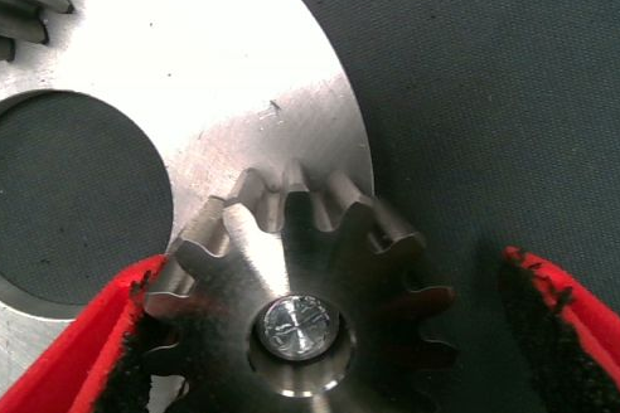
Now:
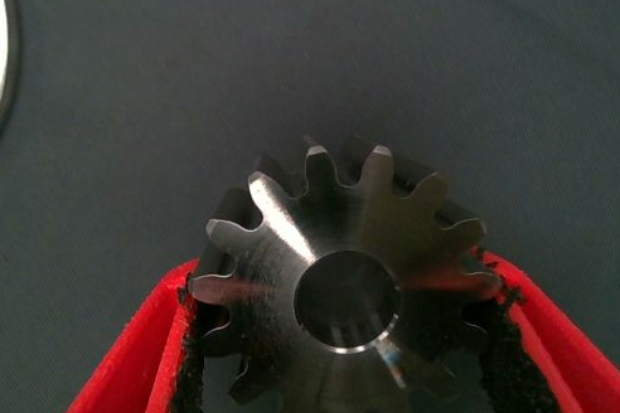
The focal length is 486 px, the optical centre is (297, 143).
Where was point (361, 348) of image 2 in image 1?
moved
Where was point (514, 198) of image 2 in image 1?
out of view
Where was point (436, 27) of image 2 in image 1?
out of view
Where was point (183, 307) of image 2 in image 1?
on the gripper
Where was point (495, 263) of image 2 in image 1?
on the gripper
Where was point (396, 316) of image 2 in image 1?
on the gripper
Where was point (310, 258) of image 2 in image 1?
moved
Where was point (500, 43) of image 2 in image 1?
out of view
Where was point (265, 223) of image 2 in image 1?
moved
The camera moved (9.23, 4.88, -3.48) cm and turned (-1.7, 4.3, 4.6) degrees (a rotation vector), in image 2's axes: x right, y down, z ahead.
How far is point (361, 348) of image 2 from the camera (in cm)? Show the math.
In image 1: it moved, so can't triangulate
Depth ~ 7.6 cm
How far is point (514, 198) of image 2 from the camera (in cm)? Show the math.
In image 1: out of view, so can't triangulate
Depth ~ 16.4 cm
